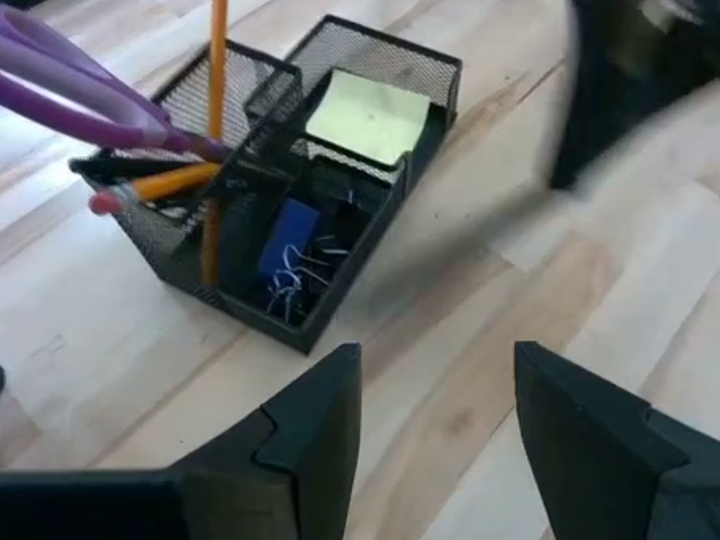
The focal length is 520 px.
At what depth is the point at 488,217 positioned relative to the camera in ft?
1.086

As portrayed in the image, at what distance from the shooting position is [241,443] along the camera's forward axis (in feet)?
0.213

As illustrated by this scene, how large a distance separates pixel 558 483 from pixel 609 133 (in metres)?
0.153

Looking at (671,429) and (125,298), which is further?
(125,298)

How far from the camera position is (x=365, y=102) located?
0.372m

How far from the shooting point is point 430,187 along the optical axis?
344 millimetres

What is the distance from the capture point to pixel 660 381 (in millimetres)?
274

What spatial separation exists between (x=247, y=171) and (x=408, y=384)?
14.0 cm

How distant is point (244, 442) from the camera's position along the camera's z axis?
2.58 inches

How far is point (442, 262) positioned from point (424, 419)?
0.097m

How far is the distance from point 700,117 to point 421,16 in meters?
0.234

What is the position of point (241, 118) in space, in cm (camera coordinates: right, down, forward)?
(-6.2, -7.9, 27.4)

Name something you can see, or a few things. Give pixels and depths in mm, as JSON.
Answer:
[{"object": "organizer", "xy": [295, 185], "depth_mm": 302}]

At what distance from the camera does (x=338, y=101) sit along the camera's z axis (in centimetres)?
37.7

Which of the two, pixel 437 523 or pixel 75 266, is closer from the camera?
pixel 437 523

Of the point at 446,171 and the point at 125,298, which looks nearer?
the point at 125,298

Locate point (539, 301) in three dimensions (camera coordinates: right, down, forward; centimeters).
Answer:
(10.7, 1.9, 30.0)

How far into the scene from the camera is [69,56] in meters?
0.213
